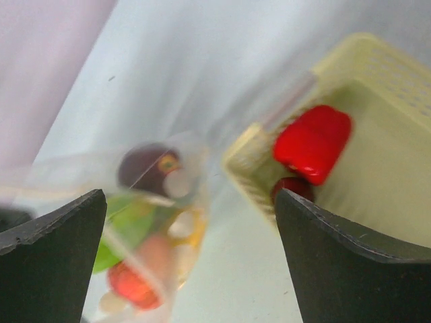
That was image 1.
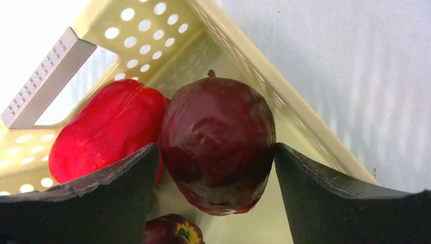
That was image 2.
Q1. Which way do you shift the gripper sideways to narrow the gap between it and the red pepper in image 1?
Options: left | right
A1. right

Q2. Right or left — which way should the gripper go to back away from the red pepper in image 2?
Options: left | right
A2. right

